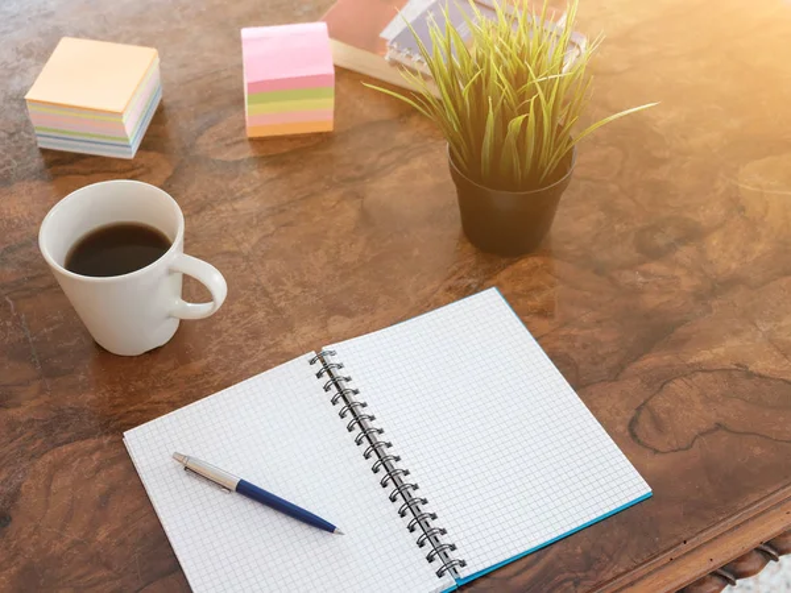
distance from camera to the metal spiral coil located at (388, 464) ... 918 millimeters
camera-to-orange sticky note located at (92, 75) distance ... 1084 millimeters
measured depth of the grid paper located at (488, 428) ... 942 millimeters
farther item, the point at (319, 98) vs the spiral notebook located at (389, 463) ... the point at (319, 98)
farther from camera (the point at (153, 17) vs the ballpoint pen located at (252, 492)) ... the point at (153, 17)
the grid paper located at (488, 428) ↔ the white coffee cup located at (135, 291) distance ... 253 millimeters
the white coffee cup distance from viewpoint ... 912 millimeters
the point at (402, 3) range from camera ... 1199 millimeters
